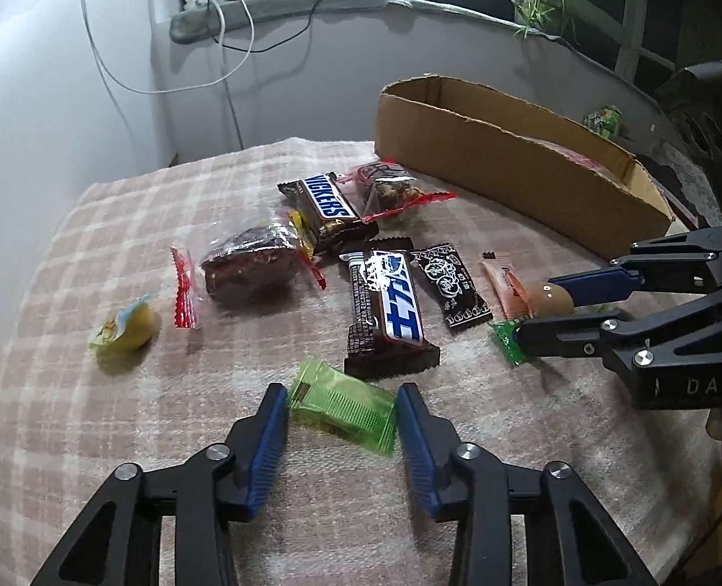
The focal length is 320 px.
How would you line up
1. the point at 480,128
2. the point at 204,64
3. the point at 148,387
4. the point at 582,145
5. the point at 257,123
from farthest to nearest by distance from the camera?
1. the point at 257,123
2. the point at 204,64
3. the point at 582,145
4. the point at 480,128
5. the point at 148,387

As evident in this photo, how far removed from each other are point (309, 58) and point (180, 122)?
0.997 ft

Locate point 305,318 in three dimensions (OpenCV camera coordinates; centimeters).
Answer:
(-2.6, 1.2, 15.1)

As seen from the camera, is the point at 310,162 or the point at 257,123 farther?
the point at 257,123

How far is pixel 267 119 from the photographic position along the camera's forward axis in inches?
23.28

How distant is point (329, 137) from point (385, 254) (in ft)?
1.99

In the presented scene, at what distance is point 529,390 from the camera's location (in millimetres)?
128

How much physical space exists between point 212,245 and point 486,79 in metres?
0.76

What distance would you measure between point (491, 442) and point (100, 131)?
51.6cm

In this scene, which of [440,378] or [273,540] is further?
[440,378]

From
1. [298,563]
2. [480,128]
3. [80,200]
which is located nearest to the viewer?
[298,563]

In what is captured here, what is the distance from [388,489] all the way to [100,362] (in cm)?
15.3

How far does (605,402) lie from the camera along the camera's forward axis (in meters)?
0.12

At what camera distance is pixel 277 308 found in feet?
0.50

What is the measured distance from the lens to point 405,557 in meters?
0.08

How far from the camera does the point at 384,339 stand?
126 millimetres

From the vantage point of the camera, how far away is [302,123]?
0.62 m

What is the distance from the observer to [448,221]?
0.21 m

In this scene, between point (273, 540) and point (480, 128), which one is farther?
point (480, 128)

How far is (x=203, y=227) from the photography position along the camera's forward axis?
7.63 inches

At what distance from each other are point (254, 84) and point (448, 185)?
1.731 feet

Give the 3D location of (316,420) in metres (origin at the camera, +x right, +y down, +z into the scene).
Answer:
(-0.017, 0.048, 0.113)

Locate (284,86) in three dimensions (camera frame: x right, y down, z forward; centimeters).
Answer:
(-15.1, -43.0, 54.4)
